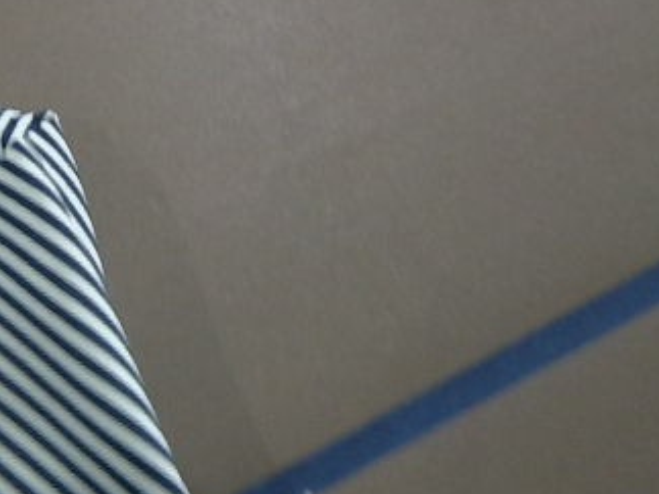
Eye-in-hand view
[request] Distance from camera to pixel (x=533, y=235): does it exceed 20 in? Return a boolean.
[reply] false
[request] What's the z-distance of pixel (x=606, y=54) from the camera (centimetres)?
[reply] 30.6
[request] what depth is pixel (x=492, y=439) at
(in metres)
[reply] 0.262
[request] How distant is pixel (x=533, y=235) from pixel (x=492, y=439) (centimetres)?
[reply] 6.0
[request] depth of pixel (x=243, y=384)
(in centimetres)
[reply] 26.8
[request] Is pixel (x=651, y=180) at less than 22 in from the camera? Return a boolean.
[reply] true
